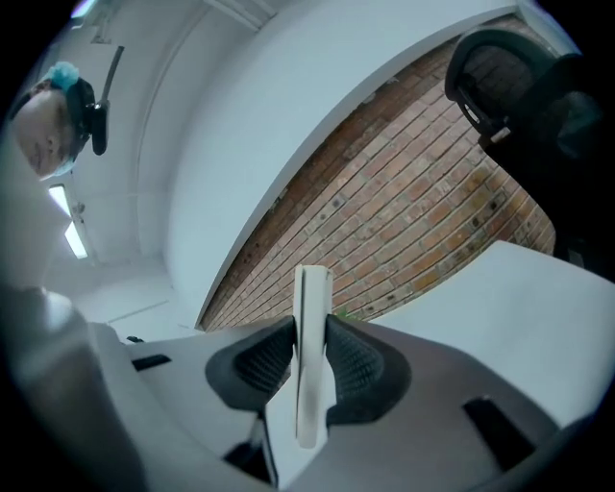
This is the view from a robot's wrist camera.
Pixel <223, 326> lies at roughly 59.1 inches from the camera.
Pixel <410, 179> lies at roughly 18.1 inches from the camera.
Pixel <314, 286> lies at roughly 4.0 inches from the camera.
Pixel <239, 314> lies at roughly 47.6 inches from the camera.
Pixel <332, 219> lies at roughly 25.3 inches from the camera.
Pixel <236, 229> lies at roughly 30.6 inches from the camera.
